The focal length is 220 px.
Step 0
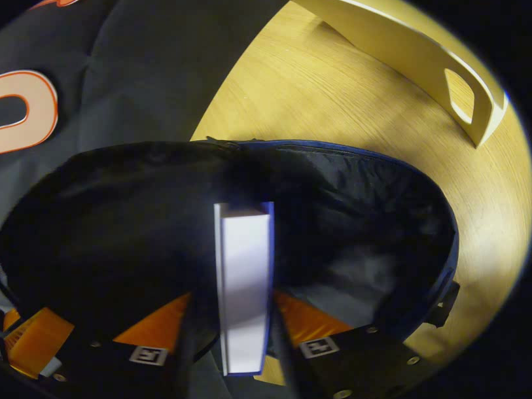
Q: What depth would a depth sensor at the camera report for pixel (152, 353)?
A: roughly 5 cm
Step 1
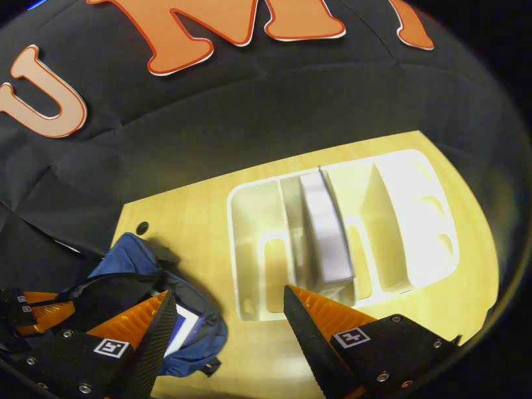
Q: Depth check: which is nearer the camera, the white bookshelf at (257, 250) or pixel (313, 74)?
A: pixel (313, 74)
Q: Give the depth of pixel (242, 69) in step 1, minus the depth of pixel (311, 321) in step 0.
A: 22 cm
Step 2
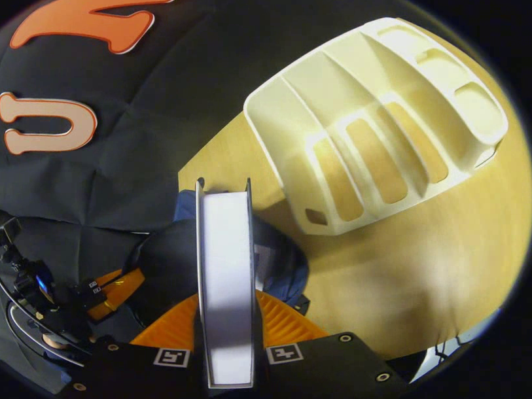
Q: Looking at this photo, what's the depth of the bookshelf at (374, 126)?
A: roughly 36 cm
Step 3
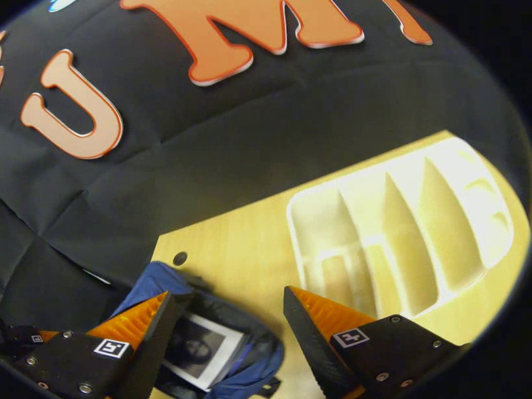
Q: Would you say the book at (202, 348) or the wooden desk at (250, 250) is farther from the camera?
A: the wooden desk
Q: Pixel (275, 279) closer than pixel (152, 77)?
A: no
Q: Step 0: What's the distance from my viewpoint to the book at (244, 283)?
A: roughly 12 cm
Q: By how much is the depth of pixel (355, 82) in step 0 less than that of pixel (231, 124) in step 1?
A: 19 cm
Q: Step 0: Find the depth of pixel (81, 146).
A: roughly 41 cm
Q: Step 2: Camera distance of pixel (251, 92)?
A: roughly 51 cm
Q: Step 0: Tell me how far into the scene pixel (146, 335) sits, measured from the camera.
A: roughly 7 cm
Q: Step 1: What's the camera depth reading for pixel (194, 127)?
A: roughly 42 cm
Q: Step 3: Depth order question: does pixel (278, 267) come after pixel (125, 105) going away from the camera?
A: yes
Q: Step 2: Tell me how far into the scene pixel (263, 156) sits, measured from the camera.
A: roughly 52 cm
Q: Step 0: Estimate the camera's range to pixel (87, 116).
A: roughly 36 cm
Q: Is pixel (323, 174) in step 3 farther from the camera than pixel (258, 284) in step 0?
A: yes
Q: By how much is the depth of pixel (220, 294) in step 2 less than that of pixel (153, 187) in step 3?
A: 37 cm
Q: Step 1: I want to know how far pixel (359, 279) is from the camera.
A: roughly 36 cm
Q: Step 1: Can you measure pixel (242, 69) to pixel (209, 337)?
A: roughly 55 cm
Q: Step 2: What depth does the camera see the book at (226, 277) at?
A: roughly 11 cm
